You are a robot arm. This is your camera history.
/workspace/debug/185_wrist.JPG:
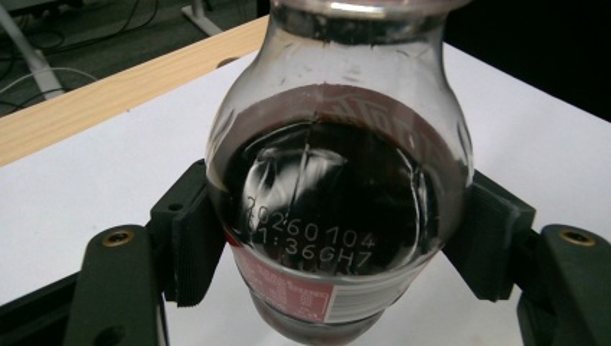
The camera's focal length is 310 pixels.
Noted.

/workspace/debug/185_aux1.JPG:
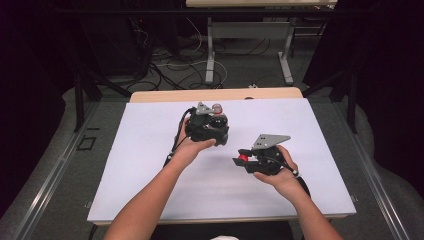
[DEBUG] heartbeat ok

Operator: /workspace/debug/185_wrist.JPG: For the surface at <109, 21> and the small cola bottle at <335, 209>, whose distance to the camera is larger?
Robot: surface at <109, 21>
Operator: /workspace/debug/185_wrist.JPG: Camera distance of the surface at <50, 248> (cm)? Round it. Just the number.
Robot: 23
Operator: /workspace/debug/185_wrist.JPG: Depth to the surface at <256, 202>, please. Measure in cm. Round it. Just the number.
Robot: 7
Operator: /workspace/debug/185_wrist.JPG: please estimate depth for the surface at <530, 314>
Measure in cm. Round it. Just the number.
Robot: 7
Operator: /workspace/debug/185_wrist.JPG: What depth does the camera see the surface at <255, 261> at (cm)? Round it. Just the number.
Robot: 8
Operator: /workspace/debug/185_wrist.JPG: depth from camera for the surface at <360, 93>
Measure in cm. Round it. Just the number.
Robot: 7
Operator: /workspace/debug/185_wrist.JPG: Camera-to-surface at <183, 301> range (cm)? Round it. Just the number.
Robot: 8
